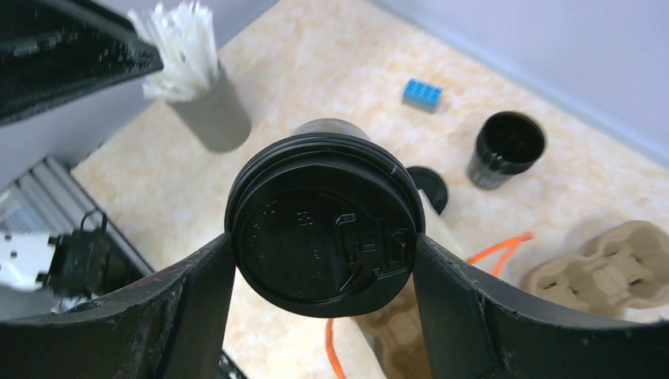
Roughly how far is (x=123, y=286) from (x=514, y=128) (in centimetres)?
65.2

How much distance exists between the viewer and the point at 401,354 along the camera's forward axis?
1.535 feet

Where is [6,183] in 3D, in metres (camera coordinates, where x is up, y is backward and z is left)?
(0.016, -0.640, 0.623)

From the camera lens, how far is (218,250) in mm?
118

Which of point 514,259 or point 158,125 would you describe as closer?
point 514,259

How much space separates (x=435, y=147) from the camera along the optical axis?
62.2 cm

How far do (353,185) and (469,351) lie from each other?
68 mm

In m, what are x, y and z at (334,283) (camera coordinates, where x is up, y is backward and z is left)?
(-0.039, -0.148, 0.000)

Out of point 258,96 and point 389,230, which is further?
point 258,96

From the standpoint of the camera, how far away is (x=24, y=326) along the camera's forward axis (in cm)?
4.3

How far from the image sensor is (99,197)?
0.63 metres

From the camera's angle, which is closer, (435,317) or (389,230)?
(435,317)

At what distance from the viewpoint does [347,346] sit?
1.661ft

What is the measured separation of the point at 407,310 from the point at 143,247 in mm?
452

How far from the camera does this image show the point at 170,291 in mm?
83

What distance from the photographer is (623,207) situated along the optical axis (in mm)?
558

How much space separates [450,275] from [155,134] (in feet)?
2.32

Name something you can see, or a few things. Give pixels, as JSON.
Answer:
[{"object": "orange string", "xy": [498, 245]}]
